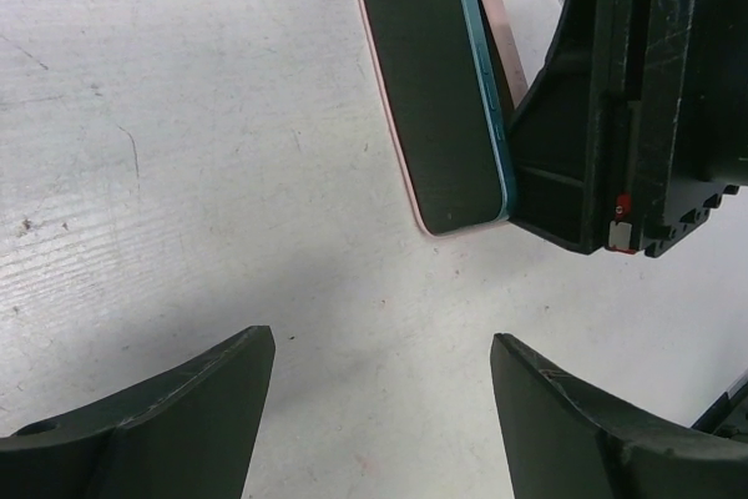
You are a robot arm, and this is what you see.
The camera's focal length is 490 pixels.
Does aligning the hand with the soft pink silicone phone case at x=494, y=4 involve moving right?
yes
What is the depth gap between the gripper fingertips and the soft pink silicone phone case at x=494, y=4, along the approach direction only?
Close to 12.9 cm.
